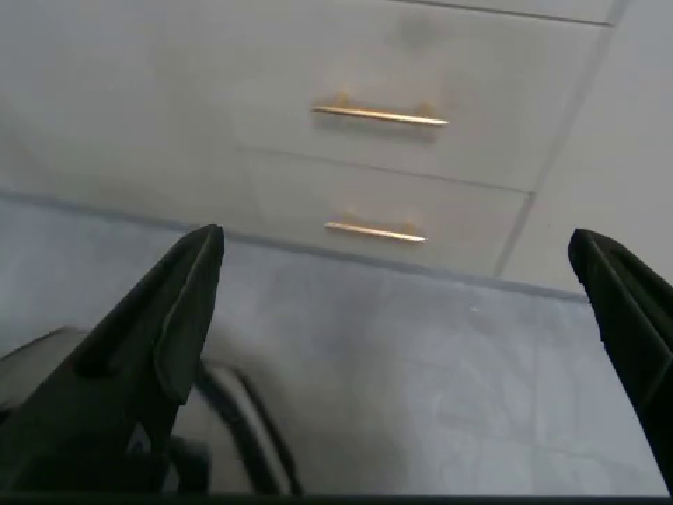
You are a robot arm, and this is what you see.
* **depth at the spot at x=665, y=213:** 538 mm
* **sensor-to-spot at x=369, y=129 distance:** 543 mm
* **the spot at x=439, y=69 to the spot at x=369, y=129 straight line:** 115 mm
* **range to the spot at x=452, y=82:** 464 mm
